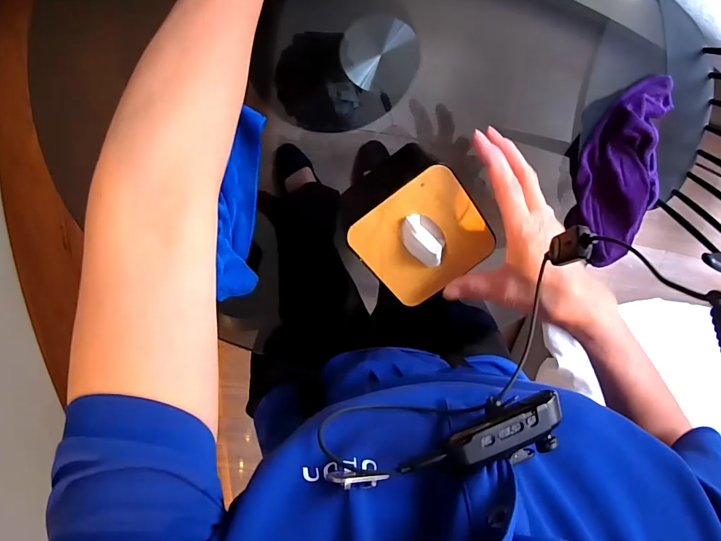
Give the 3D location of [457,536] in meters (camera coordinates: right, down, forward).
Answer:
(0.042, 0.110, 0.146)

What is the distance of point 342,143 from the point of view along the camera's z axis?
1.099m

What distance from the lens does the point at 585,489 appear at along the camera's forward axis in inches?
6.84

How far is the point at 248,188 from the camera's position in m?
0.399

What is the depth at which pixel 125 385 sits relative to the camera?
0.139 meters

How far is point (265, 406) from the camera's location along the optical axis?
0.469 metres

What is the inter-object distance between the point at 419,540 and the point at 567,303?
0.683ft

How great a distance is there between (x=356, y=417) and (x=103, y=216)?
0.170m

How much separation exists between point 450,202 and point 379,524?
0.259 metres

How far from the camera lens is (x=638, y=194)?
399 millimetres

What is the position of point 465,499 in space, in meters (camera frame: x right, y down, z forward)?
(0.047, 0.100, 0.161)

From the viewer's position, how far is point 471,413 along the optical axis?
23.3cm

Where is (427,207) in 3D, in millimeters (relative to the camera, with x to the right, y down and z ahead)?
(56, -52, 345)

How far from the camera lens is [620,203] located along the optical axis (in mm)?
411

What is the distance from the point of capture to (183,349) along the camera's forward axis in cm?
16.5

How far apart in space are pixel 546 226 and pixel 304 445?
9.35 inches
